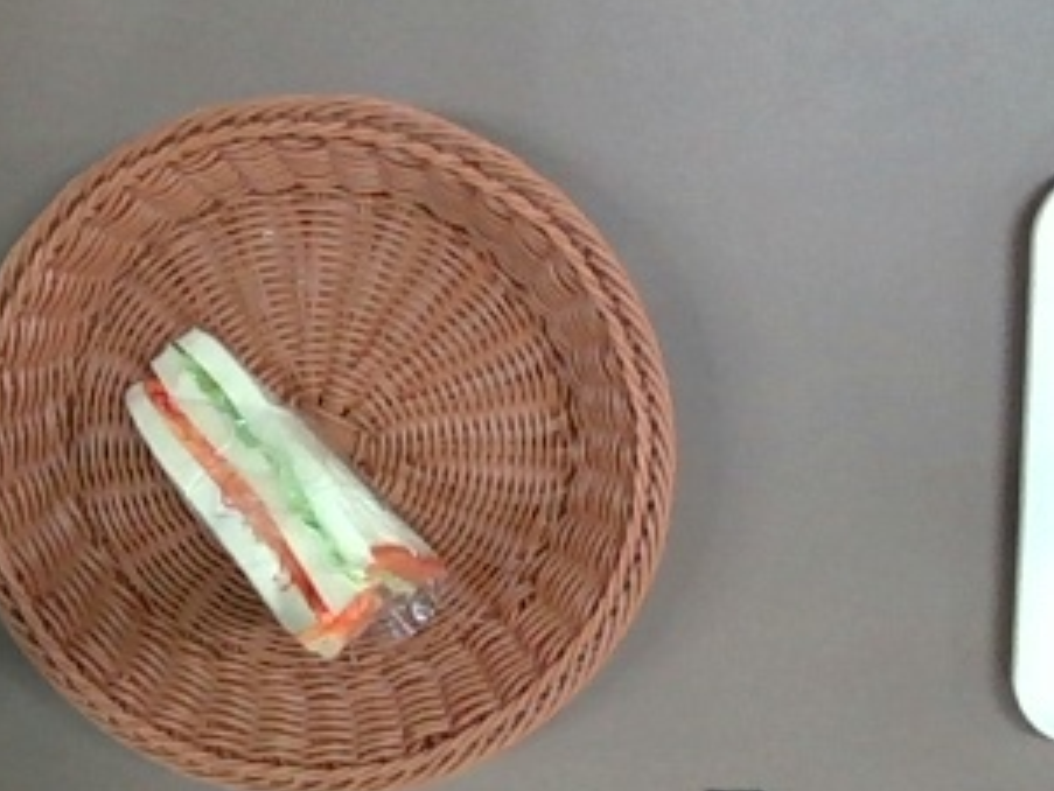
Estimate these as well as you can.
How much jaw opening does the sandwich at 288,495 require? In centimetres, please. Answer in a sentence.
The sandwich at 288,495 is approximately 5.4 cm in width.
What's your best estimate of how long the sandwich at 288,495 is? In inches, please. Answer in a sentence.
Tip to tip, the sandwich at 288,495 measures about 6.1 in.
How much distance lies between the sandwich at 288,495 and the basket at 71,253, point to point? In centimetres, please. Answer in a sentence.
A straight line from the sandwich at 288,495 to the basket at 71,253 would be 13.5 cm long.
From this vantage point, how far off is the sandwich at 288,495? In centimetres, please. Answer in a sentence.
The camera is separated from the sandwich at 288,495 by 50.9 cm.
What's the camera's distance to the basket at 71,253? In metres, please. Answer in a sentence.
The camera sees the basket at 71,253 at a depth of 0.545 m.
